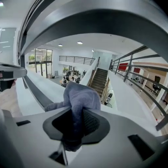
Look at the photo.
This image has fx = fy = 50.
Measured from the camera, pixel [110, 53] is 591 cm away.
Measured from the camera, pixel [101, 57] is 650 cm away.
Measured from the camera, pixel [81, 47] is 569 cm away.
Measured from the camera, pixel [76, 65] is 657 cm away.
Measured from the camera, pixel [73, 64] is 661 cm away.
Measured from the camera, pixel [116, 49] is 425 cm away.
